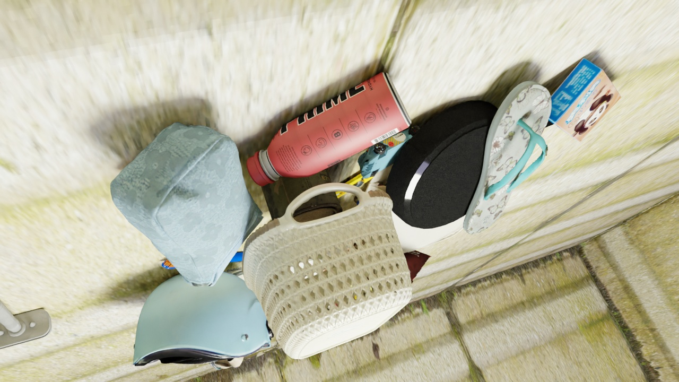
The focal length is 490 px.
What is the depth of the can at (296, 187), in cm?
62.6
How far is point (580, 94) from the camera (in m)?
0.678
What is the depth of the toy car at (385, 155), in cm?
64.1
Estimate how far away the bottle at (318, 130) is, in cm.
51.3
